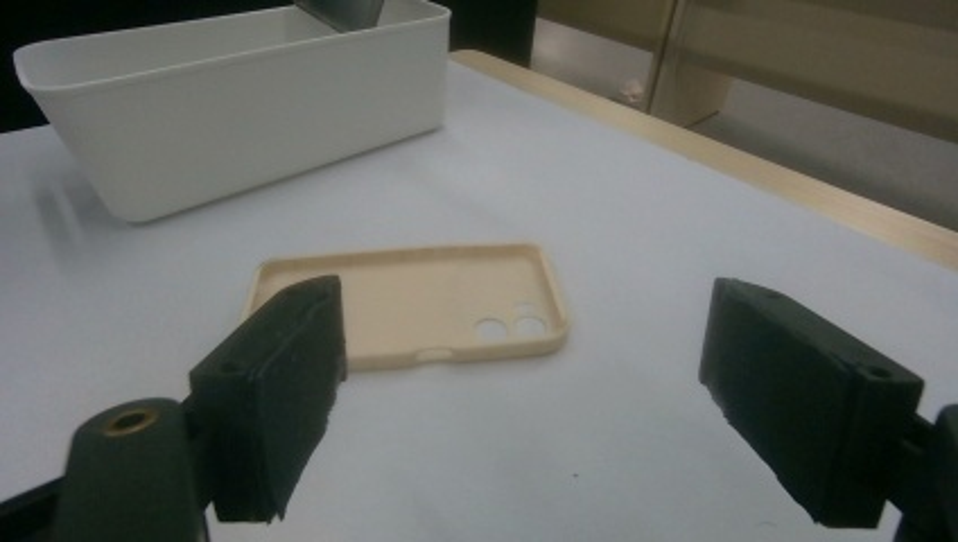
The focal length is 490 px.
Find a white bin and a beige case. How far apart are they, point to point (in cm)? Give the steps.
White bin: at (197, 107), depth ≈ 29.9 cm
Beige case: at (443, 303), depth ≈ 27.0 cm
Difference across the image ≈ 19.3 cm
Depth difference = 29.9 − 27.0 = 2.9 cm
Straight-line distance = √(difference across the image² + depth difference²) = √(19.3² + 2.9²) = 19.5 cm
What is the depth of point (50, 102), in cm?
26.1
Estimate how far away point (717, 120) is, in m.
2.064
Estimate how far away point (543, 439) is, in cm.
21.1
